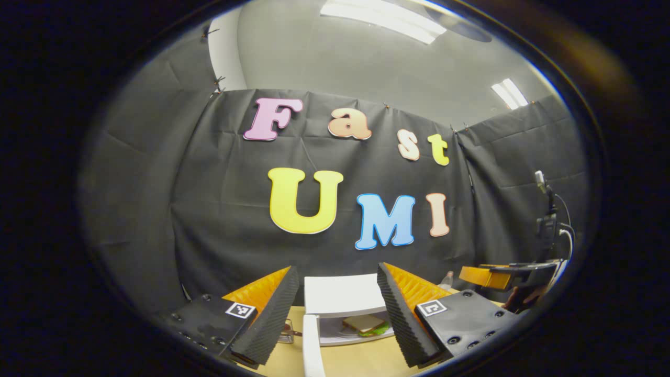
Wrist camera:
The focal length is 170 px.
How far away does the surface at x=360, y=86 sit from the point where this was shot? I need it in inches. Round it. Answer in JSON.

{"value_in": 73}

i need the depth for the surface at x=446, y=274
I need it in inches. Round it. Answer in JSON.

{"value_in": 31}

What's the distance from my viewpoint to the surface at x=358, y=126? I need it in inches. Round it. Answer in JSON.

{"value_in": 36}

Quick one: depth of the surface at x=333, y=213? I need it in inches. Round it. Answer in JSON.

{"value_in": 31}

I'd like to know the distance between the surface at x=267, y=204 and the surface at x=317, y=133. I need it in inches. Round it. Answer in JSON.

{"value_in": 20}

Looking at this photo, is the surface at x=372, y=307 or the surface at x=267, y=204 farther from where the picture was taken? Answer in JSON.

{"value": "surface at x=267, y=204"}

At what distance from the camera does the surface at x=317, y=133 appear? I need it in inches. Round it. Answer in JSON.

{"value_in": 34}

